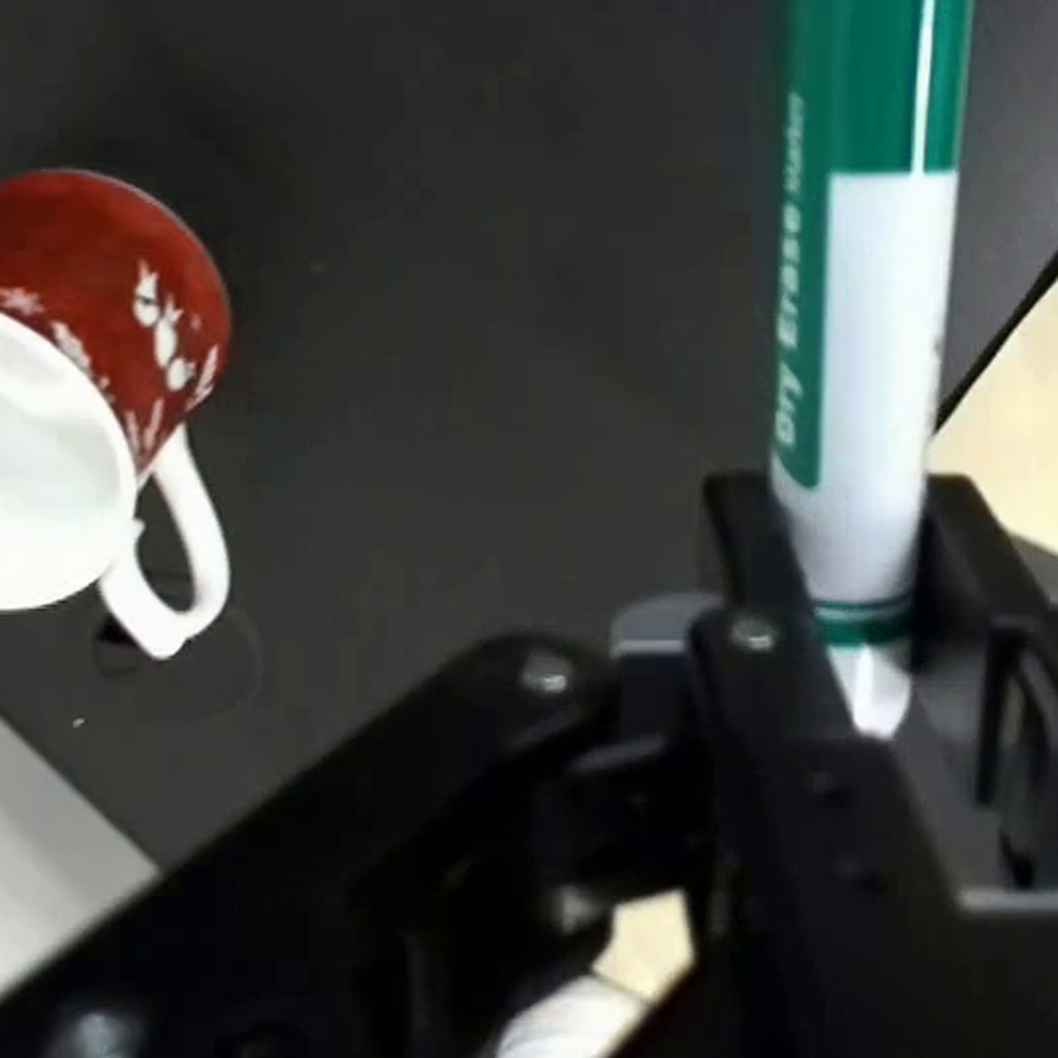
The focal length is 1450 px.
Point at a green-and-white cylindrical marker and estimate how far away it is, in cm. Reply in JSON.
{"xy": [875, 261], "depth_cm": 14.1}
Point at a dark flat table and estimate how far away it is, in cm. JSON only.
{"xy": [483, 73], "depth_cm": 40.4}
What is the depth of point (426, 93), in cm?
40.7
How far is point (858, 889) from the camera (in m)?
0.09
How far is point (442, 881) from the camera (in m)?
0.10
